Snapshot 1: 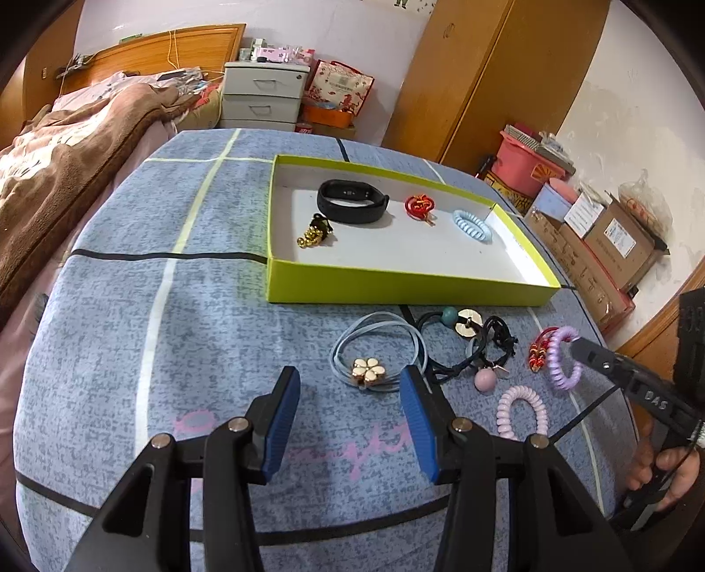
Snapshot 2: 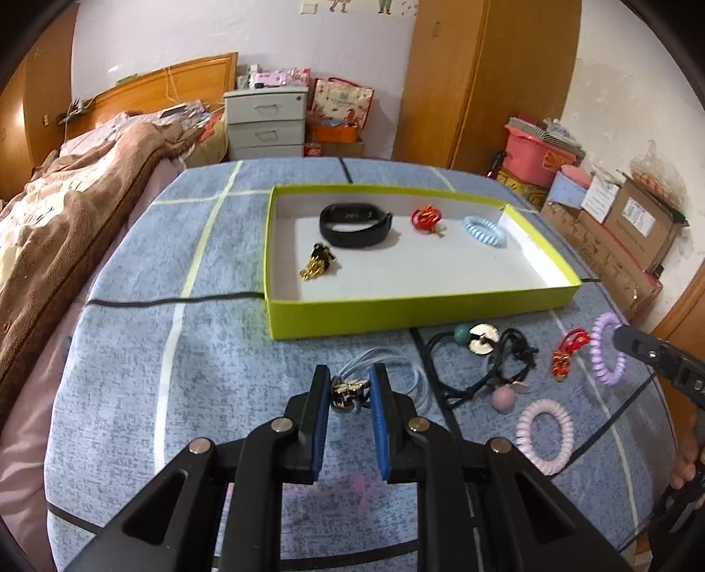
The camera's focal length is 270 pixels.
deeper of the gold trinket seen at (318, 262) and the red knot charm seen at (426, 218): red knot charm
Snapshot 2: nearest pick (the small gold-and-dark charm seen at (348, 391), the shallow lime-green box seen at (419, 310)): small gold-and-dark charm
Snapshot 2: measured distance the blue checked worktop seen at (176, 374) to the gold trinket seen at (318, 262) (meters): 0.122
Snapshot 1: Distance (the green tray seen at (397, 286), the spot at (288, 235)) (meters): 0.091
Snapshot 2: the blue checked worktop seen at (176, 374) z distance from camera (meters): 0.129
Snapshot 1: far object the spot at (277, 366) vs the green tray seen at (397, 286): green tray seen at (397, 286)
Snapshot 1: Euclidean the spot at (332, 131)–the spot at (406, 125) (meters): 0.432
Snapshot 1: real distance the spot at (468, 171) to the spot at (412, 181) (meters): 1.016
